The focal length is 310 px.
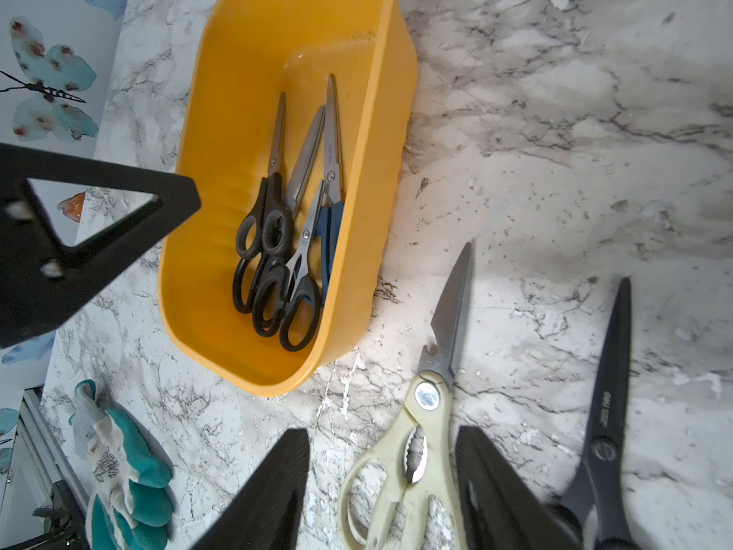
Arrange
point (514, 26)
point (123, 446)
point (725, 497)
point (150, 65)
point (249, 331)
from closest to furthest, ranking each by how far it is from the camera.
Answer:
1. point (725, 497)
2. point (514, 26)
3. point (249, 331)
4. point (123, 446)
5. point (150, 65)

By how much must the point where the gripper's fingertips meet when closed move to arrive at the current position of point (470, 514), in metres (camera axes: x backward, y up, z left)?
(0.012, -0.011, -0.026)

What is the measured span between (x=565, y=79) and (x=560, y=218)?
71 millimetres

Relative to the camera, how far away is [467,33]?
0.195m

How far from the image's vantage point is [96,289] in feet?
0.383

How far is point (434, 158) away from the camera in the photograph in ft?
0.655

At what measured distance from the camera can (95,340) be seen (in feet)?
1.408

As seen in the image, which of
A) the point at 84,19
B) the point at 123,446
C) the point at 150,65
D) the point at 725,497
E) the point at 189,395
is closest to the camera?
the point at 725,497

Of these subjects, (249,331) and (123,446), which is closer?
(249,331)

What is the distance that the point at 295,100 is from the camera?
9.77 inches

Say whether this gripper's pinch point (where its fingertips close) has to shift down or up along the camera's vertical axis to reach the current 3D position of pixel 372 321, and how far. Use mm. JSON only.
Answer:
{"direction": "up", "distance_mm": 20}

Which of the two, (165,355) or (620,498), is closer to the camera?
(620,498)

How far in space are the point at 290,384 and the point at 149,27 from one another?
20.10 inches

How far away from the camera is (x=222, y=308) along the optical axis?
0.790ft

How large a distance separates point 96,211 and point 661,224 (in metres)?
0.621

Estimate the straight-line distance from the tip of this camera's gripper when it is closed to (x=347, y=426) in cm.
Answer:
13.5

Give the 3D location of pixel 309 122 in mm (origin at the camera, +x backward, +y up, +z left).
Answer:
(-239, 111, 44)

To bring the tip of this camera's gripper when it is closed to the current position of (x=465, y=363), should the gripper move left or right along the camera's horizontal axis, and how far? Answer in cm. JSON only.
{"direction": "right", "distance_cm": 5.6}

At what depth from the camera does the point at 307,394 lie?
0.239 metres

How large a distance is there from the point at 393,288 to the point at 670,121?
0.161 m

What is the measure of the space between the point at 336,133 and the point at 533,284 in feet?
0.524

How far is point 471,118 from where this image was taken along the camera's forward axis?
7.46 inches

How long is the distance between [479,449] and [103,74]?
0.712 metres

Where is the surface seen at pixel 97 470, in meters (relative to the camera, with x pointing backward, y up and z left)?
(-0.352, -0.204, 0.301)

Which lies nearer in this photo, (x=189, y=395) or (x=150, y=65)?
(x=189, y=395)

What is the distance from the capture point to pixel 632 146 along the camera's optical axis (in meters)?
0.148

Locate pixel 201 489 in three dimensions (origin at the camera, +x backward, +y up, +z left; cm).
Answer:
(-29.5, -18.8, 15.5)
